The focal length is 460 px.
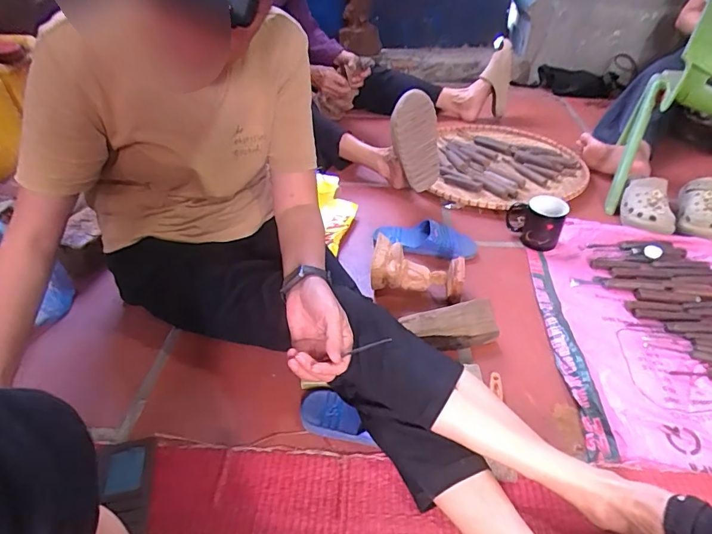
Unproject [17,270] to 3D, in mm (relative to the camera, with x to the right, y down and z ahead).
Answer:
(-470, 5, 645)

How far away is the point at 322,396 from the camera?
0.698m

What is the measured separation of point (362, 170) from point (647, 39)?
4.108 feet

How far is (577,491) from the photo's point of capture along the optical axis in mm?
533

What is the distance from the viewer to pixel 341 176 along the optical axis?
49.26 inches

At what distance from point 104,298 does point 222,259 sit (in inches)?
11.70

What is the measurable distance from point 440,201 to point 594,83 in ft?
3.282

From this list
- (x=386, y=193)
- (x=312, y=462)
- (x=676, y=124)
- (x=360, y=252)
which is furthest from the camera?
(x=676, y=124)

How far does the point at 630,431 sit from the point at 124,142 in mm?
804

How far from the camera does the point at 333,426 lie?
2.184 ft

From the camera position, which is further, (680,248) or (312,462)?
(680,248)

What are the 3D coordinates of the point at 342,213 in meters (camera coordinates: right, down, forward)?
(-0.031, -0.123, 1.061)

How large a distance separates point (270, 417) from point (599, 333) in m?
0.578

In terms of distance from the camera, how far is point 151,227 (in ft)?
2.332

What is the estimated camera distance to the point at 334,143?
1233mm

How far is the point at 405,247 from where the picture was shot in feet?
3.246

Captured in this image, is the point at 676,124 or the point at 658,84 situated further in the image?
the point at 676,124

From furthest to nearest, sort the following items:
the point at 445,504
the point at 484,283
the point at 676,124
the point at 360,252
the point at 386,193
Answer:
the point at 676,124
the point at 386,193
the point at 360,252
the point at 484,283
the point at 445,504

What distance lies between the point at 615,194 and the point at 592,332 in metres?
0.457

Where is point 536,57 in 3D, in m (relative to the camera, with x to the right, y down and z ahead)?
(0.678, -0.788, 1.746)

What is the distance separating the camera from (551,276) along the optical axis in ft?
3.081

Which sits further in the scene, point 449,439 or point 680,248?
point 680,248

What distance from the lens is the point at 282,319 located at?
25.44 inches
